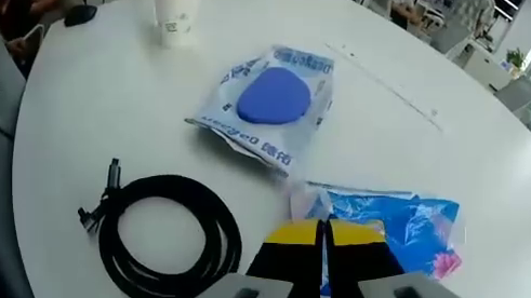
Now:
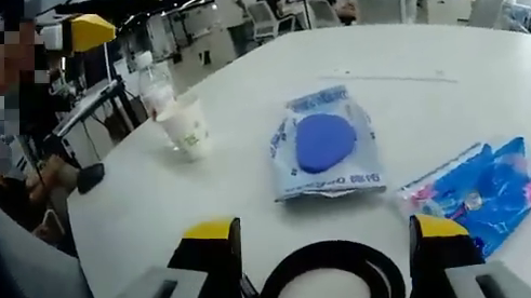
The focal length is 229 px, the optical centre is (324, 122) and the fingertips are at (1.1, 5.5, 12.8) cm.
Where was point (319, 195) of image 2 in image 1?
[223, 140]
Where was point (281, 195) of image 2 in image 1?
[195, 119]
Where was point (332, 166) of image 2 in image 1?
[261, 124]
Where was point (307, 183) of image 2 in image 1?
[226, 123]
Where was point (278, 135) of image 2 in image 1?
[243, 67]
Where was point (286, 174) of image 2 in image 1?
[218, 104]
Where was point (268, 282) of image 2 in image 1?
[131, 184]
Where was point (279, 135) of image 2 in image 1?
[244, 68]
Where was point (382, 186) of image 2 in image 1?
[284, 171]
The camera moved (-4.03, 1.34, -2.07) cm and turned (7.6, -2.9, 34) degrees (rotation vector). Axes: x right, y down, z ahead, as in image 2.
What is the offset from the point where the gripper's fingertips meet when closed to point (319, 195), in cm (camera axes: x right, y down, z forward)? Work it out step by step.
In image 1: (223, 140)
Lens distortion: too large to triangulate
Depth ≈ 22.3 cm
Right of the camera ≈ -0.5 cm
Down from the camera ≈ 7.5 cm
Offset = (right, down, depth) - fingertips = (-0.5, 7.5, 22.3) - (1.1, 5.5, 12.8) = (-1.6, 2.0, 9.5) cm
Between the fingers? no
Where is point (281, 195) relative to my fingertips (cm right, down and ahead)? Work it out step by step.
In image 1: (195, 119)
Lens distortion: too large to triangulate
Depth ≈ 20.3 cm
Right of the camera ≈ -4.0 cm
Down from the camera ≈ 6.9 cm
Offset = (right, down, depth) - fingertips = (-4.0, 6.9, 20.3) - (1.1, 5.5, 12.8) = (-5.1, 1.4, 7.5) cm
Between the fingers? no
